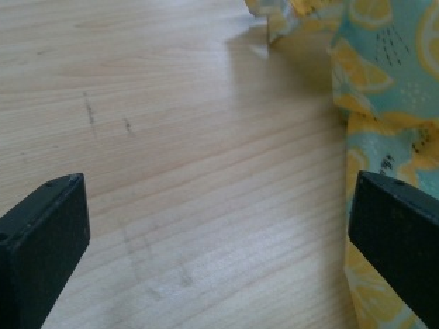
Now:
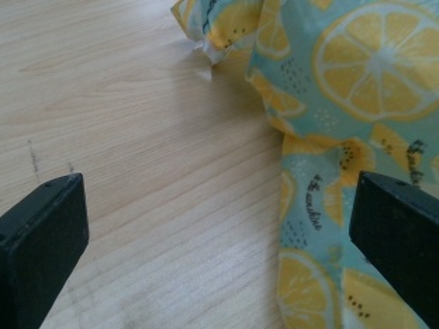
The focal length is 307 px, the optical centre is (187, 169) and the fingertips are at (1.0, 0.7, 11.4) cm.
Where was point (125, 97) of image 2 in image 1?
[182, 64]
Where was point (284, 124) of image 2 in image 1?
[360, 100]
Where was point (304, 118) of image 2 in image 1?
[388, 94]
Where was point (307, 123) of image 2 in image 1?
[389, 98]
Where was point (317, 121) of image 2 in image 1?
[402, 97]
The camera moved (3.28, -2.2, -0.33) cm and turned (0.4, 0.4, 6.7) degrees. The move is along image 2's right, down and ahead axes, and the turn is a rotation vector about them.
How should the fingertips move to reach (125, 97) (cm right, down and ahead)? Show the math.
Same point in image 1: (182, 64)
Lens distortion: small
Corrected for the turn = (182, 64) rotated by (-0.4, -0.4, -6.7) degrees = (168, 68)
Parallax in x = 168 − 125 = 43 px
Pixels from centre = 168 − 187 = -19 px
Depth = (focal length × move right − pixels from centre × move ahead) ÷ parallax = (307 × 3.28 − (-19) × (-0.33)) ÷ 43 = (1006.96 − 6.27) ÷ 43 = 1000.69 ÷ 43 = 23.3 cm
Right of the camera = (x − centre x) × depth ÷ focal length = (125 − 187) × 23.3 ÷ 307 = -4.7 cm
Down from the camera = (y − centre y) × depth ÷ focal length = (97 − 169) × 23.3 ÷ 307 = -5.5 cm
Offset = (right, down, depth) − fingertips = (-4.7, -5.5, 23.3) − (1.0, 0.7, 11.4) = (-5.7, -6.2, 11.9) cm
If I closed now, would that point be between the fingertips? no
